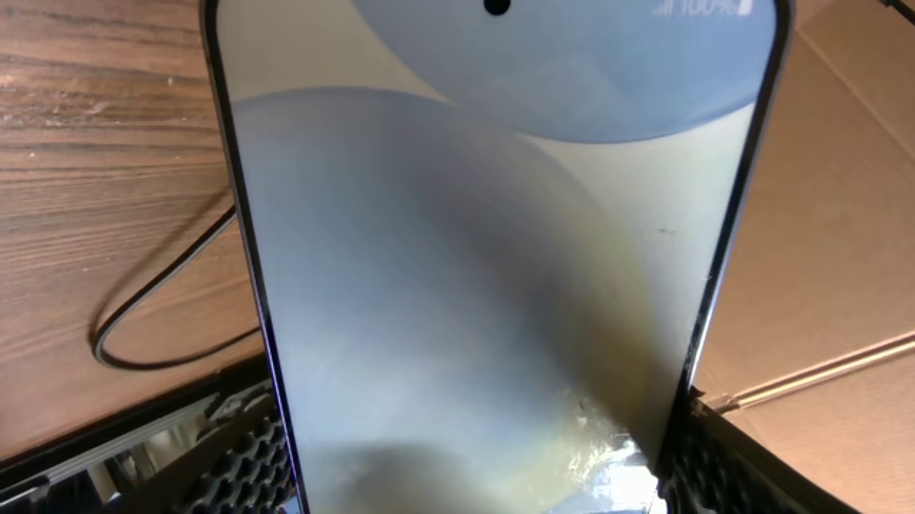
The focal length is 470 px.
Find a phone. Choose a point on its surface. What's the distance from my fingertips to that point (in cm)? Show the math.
Where the fingertips would meet: pixel (454, 422), depth ≈ 9.5 cm
Phone: pixel (491, 149), depth ≈ 6.5 cm
Forward = object depth - fingertip depth = 6.5 - 9.5 = -3.0 cm
Right of the fingertips ≈ 0.5 cm
Down from the fingertips ≈ -4.9 cm
Distance = √(forward² + right² + down²) = √((-3.0)² + 0.5² + (-4.9)²) = 5.8 cm
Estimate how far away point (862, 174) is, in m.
0.624
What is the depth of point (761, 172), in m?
0.690
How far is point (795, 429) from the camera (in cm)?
73.8
